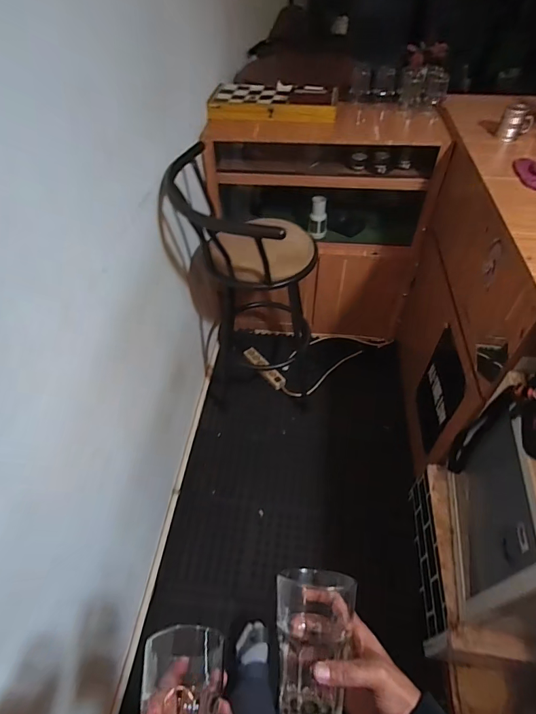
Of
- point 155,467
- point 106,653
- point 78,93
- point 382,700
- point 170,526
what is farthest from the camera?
point 170,526

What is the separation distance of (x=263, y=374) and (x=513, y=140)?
1.285 metres

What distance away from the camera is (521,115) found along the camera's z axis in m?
1.266

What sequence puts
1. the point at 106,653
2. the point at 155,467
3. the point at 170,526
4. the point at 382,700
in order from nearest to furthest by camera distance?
the point at 382,700, the point at 106,653, the point at 155,467, the point at 170,526

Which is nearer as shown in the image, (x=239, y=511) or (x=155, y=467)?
(x=155, y=467)

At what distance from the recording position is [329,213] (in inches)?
71.45

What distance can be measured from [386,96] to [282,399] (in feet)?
4.375

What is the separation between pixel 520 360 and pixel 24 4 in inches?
44.44

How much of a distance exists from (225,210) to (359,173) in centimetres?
78.4

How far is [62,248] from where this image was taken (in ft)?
2.465

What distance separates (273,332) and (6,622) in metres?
1.690

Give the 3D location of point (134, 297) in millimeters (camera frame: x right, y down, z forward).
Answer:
(-353, -157, 1024)

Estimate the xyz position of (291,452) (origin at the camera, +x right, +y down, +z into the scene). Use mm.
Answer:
(101, 410, 1660)

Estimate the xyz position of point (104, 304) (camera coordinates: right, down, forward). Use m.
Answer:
(-0.376, -0.120, 0.897)

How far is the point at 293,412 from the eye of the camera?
1.745m

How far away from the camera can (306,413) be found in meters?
1.736

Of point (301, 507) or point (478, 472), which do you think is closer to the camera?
point (478, 472)

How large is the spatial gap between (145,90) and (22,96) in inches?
15.03

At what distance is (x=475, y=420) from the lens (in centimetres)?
105.5

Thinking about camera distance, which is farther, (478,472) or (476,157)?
(476,157)

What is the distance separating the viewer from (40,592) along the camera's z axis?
0.746 m

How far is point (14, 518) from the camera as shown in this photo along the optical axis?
2.146 ft

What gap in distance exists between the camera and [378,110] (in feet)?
5.409
